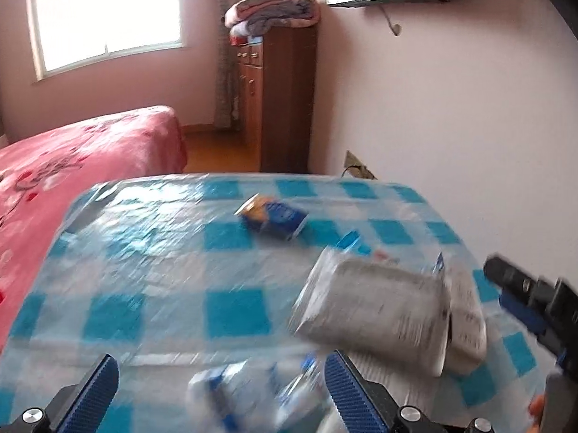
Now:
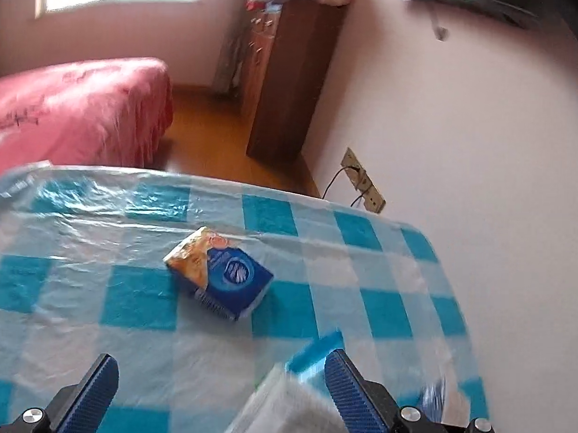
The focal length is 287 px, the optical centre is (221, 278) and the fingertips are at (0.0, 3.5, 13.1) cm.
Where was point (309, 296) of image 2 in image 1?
[333, 225]
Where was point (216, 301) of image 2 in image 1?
[276, 228]
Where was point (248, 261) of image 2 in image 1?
[288, 207]
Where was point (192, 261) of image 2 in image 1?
[255, 210]
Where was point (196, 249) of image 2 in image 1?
[256, 204]
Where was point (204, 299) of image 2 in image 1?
[267, 229]
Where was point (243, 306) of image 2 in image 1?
[293, 229]
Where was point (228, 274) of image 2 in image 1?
[279, 213]
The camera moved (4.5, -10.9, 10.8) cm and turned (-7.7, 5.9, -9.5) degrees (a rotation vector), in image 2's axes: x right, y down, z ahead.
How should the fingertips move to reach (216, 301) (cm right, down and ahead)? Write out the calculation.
In image 1: (276, 228)
Lens distortion: small
Without the rotation = (276, 228) rotated by (7.7, -5.9, 9.5) degrees = (258, 196)
Disparity in y = 196 - 301 = -105 px
Pixels from centre = 196 - 278 = -82 px
Depth = (focal length · move down - pixels from centre · move ahead) / disparity = (287 · (-10.9) - (-82) · 10.8) / (-105) = (-3128.3 - (-885.6)) / (-105) = -2242.7 / (-105) = 21.4 cm
Right of the camera = (x - centre x) · depth / focal length = (216 - 221) · 21.4 / 287 = -0.4 cm
Down from the camera = (y - centre y) · depth / focal length = (301 - 278) · 21.4 / 287 = 1.7 cm
From the fingertips = (right, down, depth) - fingertips = (-0.4, 1.7, 21.4) - (0.0, 3.5, 13.1) = (-0.4, -1.8, 8.3) cm
Between the fingers? no
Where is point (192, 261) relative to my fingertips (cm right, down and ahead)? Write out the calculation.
In image 1: (255, 210)
Lens distortion: small
Without the rotation = (255, 210) rotated by (7.7, -5.9, 9.5) degrees = (240, 173)
Disparity in y = 173 - 261 = -88 px
Pixels from centre = 173 - 278 = -105 px
Depth = (focal length · move down - pixels from centre · move ahead) / disparity = (287 · (-10.9) - (-105) · 10.8) / (-88) = (-3128.3 - (-1134)) / (-88) = -1994.3 / (-88) = 22.7 cm
Right of the camera = (x - centre x) · depth / focal length = (192 - 221) · 22.7 / 287 = -2.3 cm
Down from the camera = (y - centre y) · depth / focal length = (261 - 278) · 22.7 / 287 = -1.3 cm
From the fingertips = (right, down, depth) - fingertips = (-2.3, -1.3, 22.7) - (0.0, 3.5, 13.1) = (-2.3, -4.8, 9.6) cm
Between the fingers? no
